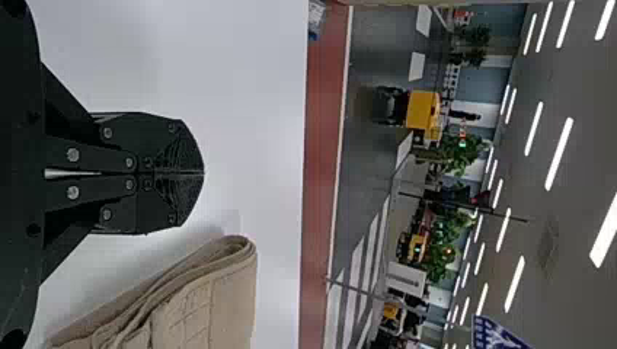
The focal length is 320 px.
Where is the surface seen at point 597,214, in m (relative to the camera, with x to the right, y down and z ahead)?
(3.357, 0.481, 3.630)

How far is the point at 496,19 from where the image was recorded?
11.639 m

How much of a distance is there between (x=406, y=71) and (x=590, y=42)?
9.200 ft

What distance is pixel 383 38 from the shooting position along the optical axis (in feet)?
13.197

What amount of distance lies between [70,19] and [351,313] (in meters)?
5.607

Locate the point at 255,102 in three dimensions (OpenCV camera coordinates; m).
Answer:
(-0.066, -0.088, 0.390)

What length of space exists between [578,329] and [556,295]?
80.6 centimetres

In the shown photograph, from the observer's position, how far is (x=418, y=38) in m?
6.307

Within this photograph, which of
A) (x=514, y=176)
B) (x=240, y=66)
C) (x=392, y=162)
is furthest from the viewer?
(x=514, y=176)

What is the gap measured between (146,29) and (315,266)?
127.68 inches

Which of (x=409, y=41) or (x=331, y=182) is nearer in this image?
(x=331, y=182)

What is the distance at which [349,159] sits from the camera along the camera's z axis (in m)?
3.683

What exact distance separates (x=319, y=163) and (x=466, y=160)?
6.951m

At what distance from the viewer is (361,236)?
4.859 meters

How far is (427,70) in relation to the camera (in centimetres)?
824.1

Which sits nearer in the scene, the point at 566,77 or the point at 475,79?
the point at 566,77

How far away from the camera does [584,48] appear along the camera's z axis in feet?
16.919

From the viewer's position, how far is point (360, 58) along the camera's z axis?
3355 mm

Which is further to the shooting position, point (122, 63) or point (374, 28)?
point (374, 28)

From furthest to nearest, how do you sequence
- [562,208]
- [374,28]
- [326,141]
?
[562,208] → [374,28] → [326,141]

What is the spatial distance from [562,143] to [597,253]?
8.017 feet

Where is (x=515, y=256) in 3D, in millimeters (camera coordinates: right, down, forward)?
(4211, 1700, 6350)

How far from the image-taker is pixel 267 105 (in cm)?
41.3
